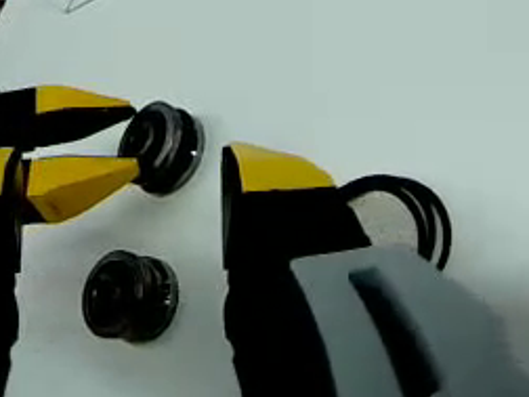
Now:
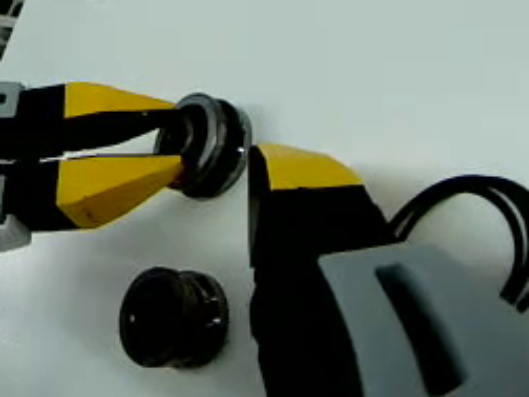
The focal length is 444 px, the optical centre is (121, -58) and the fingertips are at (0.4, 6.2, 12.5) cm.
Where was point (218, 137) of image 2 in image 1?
[174, 141]
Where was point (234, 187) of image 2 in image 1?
[186, 186]
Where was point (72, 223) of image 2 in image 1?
[40, 215]
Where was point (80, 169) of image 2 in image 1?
[50, 166]
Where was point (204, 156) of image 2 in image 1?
[161, 157]
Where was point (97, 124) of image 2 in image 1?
[63, 121]
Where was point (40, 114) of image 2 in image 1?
[14, 113]
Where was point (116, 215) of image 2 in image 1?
[81, 209]
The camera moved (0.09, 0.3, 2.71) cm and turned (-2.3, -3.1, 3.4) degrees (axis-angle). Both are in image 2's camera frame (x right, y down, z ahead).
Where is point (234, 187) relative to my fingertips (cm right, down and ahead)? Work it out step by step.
Same point in image 1: (186, 186)
Lens distortion: too large to triangulate
Depth by eye: about 14.9 cm
Right of the camera: about 4.3 cm
Down from the camera: about 9.5 cm
Offset = (right, down, depth) - fingertips = (4.3, 9.5, 14.9) - (0.4, 6.2, 12.5) = (3.9, 3.3, 2.4) cm
Is that point where the fingertips would close? no
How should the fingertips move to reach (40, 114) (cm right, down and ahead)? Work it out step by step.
Same point in image 1: (14, 113)
Lens distortion: too large to triangulate
Depth by eye: about 17.8 cm
Right of the camera: about -3.5 cm
Down from the camera: about 7.4 cm
Offset = (right, down, depth) - fingertips = (-3.5, 7.4, 17.8) - (0.4, 6.2, 12.5) = (-3.9, 1.2, 5.3) cm
Is that point where the fingertips would close? no
